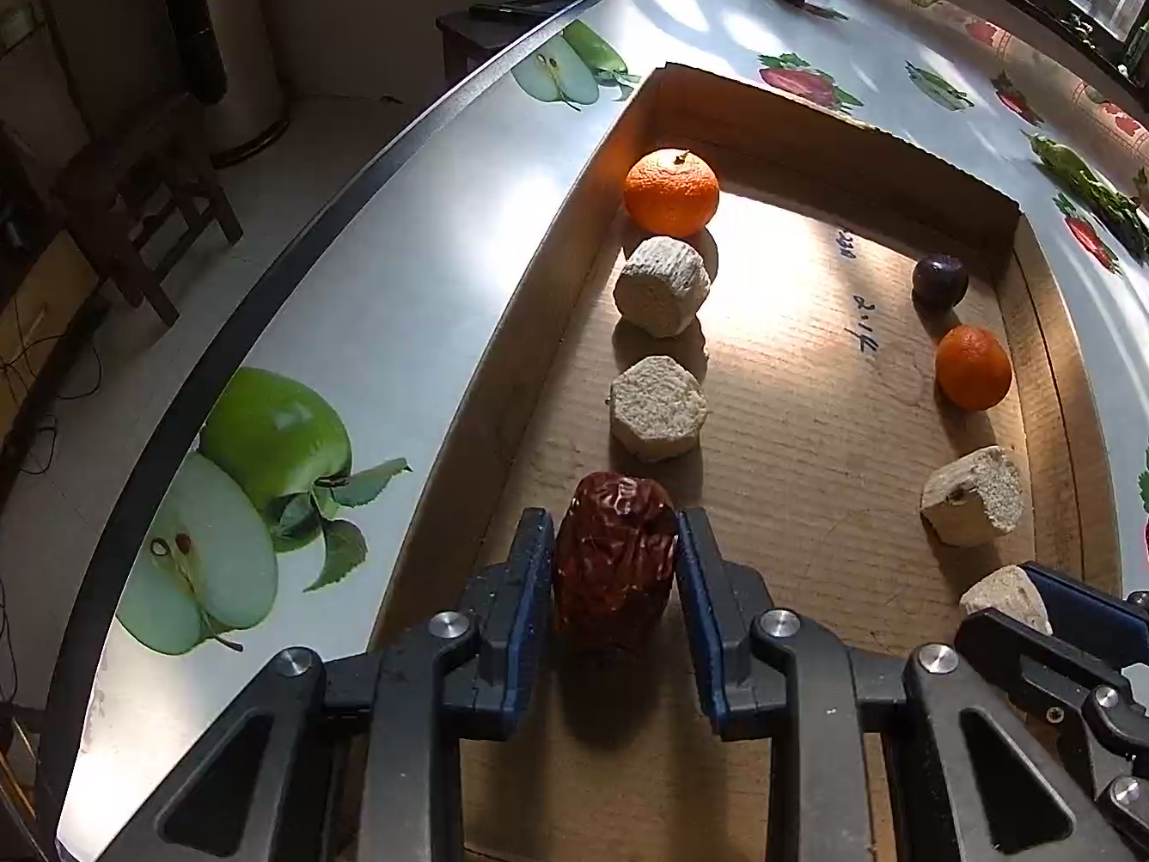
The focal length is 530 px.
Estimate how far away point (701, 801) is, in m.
0.103
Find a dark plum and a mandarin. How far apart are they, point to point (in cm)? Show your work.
Dark plum: pixel (940, 280), depth ≈ 18.8 cm
Mandarin: pixel (670, 192), depth ≈ 17.9 cm
Difference in the image plane ≈ 11.9 cm
Depth difference = 18.8 - 17.9 = 0.9 cm
Distance = √(difference in the image plane² + depth difference²) = √(11.9² + 0.9²) = 11.9 cm
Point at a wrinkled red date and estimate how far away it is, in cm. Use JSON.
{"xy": [614, 562], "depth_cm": 10.7}
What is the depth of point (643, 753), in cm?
10.9
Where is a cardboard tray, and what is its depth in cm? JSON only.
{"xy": [823, 148], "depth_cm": 22.1}
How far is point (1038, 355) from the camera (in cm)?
18.0
